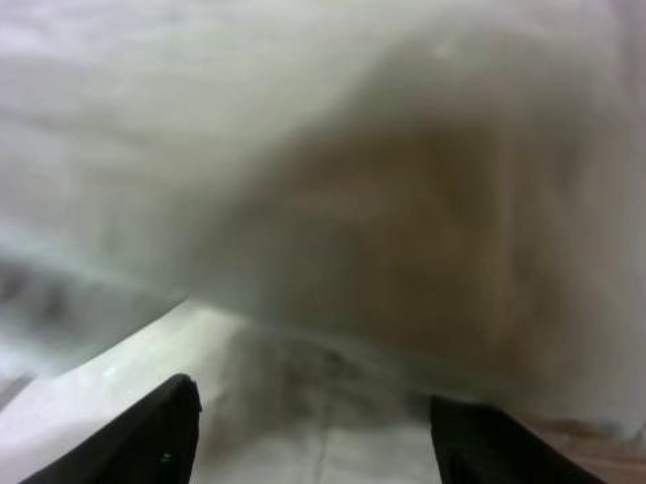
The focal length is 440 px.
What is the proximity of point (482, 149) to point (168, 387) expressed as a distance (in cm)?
8.2

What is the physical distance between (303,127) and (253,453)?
87mm

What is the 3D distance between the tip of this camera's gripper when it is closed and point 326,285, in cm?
2.8

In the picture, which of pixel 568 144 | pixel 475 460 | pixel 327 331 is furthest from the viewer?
pixel 327 331

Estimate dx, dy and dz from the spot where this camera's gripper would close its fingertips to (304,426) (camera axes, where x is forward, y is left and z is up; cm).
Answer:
(2.0, 0.3, -1.5)

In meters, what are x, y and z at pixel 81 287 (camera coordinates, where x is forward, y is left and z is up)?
(0.130, 0.073, -0.014)

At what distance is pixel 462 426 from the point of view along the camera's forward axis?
0.08 meters

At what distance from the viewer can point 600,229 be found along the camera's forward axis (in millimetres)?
94

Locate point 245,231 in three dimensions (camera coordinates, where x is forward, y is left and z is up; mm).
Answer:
(114, 20, 3)

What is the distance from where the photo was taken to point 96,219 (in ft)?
0.41

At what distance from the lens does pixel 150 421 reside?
70mm

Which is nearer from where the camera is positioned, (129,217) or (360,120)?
(360,120)

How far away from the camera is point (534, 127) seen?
0.304 feet

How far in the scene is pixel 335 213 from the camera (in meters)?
0.11

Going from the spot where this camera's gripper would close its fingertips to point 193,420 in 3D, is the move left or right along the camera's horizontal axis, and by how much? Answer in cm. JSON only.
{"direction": "left", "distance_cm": 2.5}

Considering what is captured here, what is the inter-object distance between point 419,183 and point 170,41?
0.234 ft

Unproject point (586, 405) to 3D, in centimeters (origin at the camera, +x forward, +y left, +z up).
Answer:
(10.2, -6.1, -3.8)

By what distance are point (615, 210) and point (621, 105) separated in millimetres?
21

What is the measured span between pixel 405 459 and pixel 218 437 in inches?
1.97

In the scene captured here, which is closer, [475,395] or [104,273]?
[475,395]

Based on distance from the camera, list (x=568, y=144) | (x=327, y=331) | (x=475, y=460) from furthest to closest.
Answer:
(x=327, y=331)
(x=568, y=144)
(x=475, y=460)

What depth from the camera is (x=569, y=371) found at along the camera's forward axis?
0.10 m

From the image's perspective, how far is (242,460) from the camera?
0.12 m

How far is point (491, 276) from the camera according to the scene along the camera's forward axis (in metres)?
0.10

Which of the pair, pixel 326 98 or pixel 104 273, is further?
pixel 104 273

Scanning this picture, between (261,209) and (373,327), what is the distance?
0.134 ft

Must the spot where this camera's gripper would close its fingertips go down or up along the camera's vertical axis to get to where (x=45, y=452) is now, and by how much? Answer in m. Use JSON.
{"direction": "down", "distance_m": 0.032}
